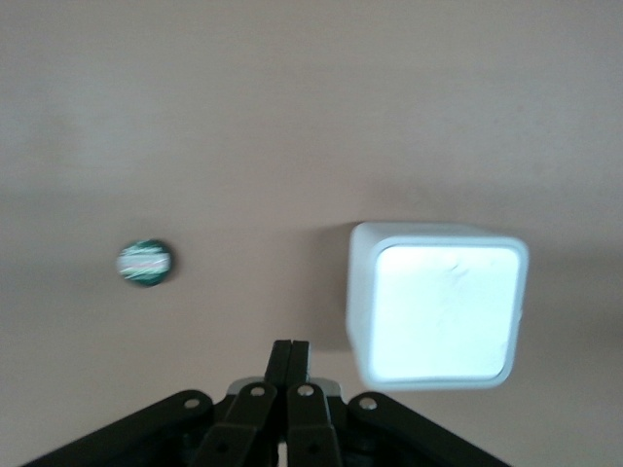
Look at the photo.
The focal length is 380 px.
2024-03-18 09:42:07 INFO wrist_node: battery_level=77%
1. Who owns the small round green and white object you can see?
I can't tell who owns it from a photo.
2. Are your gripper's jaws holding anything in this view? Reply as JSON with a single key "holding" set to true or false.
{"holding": false}
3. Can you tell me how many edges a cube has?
12 edges
4. How far off is the spot at (375,348) from the point @ (146,263)? Tell me briefly.
Estimated: 260 mm.
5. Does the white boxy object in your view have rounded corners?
Yes, it does.
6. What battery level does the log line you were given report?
77%
